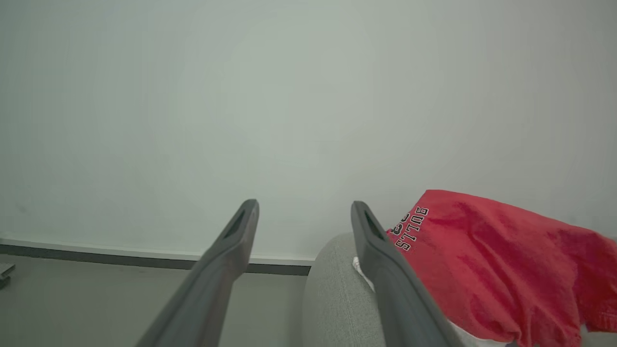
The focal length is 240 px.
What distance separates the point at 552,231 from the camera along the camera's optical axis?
0.214 m

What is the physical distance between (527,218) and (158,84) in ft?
2.341

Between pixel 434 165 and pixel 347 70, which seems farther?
pixel 434 165

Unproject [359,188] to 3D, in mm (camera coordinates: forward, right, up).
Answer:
(669, 146, 10)

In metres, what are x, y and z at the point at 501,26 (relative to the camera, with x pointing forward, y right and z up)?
(0.513, 0.445, 0.382)

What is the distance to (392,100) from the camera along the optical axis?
576 millimetres

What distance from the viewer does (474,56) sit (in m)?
0.539

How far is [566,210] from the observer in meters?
0.718

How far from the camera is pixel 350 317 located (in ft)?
0.985

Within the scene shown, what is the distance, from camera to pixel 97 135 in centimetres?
58.4

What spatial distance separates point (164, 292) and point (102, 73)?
585 mm

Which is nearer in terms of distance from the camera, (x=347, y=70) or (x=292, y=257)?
(x=347, y=70)

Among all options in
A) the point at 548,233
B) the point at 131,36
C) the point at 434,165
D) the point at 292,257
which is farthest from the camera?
the point at 292,257

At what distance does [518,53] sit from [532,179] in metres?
0.361

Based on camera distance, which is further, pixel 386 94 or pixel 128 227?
pixel 128 227

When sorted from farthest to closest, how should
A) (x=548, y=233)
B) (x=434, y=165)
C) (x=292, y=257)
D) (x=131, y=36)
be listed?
(x=292, y=257) → (x=434, y=165) → (x=131, y=36) → (x=548, y=233)

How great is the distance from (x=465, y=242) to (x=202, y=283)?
0.272 metres

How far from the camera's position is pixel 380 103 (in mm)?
579

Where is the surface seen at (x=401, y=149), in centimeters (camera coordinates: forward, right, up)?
(62.7, 24.8, 11.3)

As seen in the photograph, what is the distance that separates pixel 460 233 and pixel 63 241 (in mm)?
1042

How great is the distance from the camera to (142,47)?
1.684 feet

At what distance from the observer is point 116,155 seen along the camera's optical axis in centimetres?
60.6

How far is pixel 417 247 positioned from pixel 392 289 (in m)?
0.223
